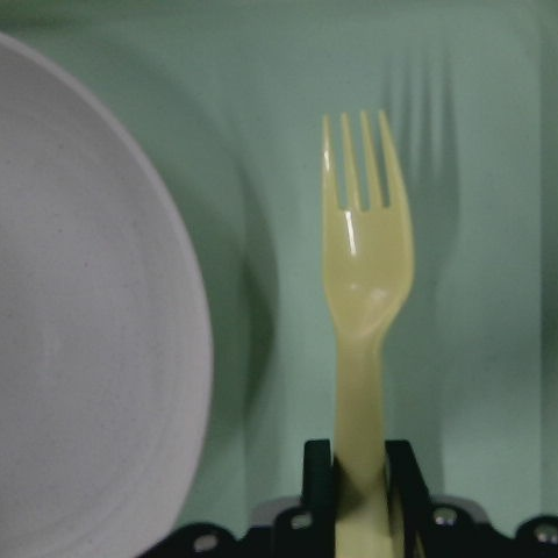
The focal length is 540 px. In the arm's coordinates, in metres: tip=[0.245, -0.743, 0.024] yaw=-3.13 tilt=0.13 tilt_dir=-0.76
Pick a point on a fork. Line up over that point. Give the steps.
Fork: pixel (367, 233)
Spot straight below the gripper: (357, 475)
Gap right in the image ≈ 0.005 m
Gap up in the image ≈ 0.072 m
Image right, in the arm's axes = (cos(yaw), sin(yaw)) = (cos(-3.13), sin(-3.13)) = (-1.000, -0.012)
Image up, in the arm's axes = (-sin(yaw), cos(yaw)) = (0.012, -1.000)
Move = gap right × image right + gap up × image up = 0.005 × (-1.000, -0.012) + 0.072 × (0.012, -1.000) = (-0.004, -0.072) m
Goal = tip + move = (0.245, -0.743) + (-0.004, -0.072) = (0.241, -0.815) m
Distance to move = √((-0.004)² + (-0.072)²) = 0.072 m
Already lined up (within 0.02 m)? 0.072 ≥ 0.02, so no
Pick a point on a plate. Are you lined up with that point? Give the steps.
Plate: pixel (84, 336)
Spot straight below the gripper: (357, 475)
Gap right in the image ≈ -0.092 m
Gap up in the image ≈ 0.040 m
Image right, in the arm's axes = (cos(yaw), sin(yaw)) = (cos(-3.13), sin(-3.13)) = (-1.000, -0.012)
Image up, in the arm's axes = (-sin(yaw), cos(yaw)) = (0.012, -1.000)
Move = gap right × image right + gap up × image up = -0.092 × (-1.000, -0.012) + 0.040 × (0.012, -1.000) = (0.092, -0.039) m
Goal = tip + move = (0.245, -0.743) + (0.092, -0.039) = (0.337, -0.782) m
Distance to move = √(0.092² + (-0.039)²) = 0.100 m
Lined up (within 0.02 m)? 0.100 ≥ 0.02, so no
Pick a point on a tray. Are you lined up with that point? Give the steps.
Tray: pixel (489, 86)
Spot straight below the gripper: (357, 475)
Gap right in the image ≈ 0.042 m
Gap up in the image ≈ 0.117 m
Image right, in the arm's axes = (cos(yaw), sin(yaw)) = (cos(-3.13), sin(-3.13)) = (-1.000, -0.012)
Image up, in the arm's axes = (-sin(yaw), cos(yaw)) = (0.012, -1.000)
Move = gap right × image right + gap up × image up = 0.042 × (-1.000, -0.012) + 0.117 × (0.012, -1.000) = (-0.041, -0.118) m
Goal = tip + move = (0.245, -0.743) + (-0.041, -0.118) = (0.204, -0.861) m
Distance to move = √((-0.041)² + (-0.118)²) = 0.125 m
Lined up (within 0.02 m)? 0.125 ≥ 0.02, so no
